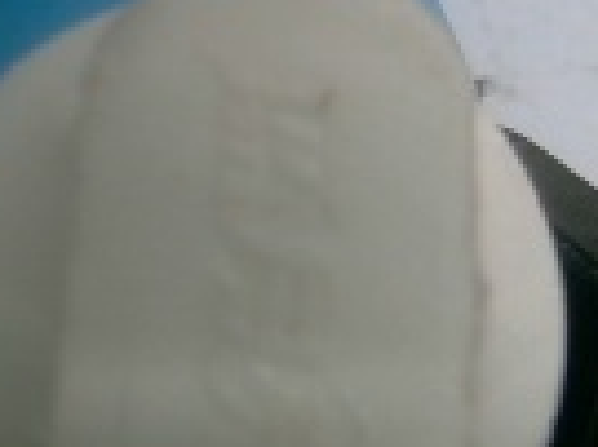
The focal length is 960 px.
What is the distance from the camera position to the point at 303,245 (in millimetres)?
66

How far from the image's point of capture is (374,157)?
68 millimetres

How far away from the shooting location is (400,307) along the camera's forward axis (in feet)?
0.223

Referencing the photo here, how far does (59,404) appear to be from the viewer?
0.062m

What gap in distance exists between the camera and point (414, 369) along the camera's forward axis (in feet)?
0.223

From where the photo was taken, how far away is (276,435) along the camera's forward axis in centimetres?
6.5

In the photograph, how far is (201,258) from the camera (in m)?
0.064

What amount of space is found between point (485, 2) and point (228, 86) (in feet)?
0.956

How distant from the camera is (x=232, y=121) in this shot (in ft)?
0.211

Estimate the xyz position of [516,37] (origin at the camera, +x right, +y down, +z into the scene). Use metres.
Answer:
(0.069, -0.063, 0.344)

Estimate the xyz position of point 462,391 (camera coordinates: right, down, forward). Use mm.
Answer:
(10, 11, 69)

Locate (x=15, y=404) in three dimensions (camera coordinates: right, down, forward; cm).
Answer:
(-1.9, 1.2, 6.3)

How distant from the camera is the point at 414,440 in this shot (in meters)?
0.068
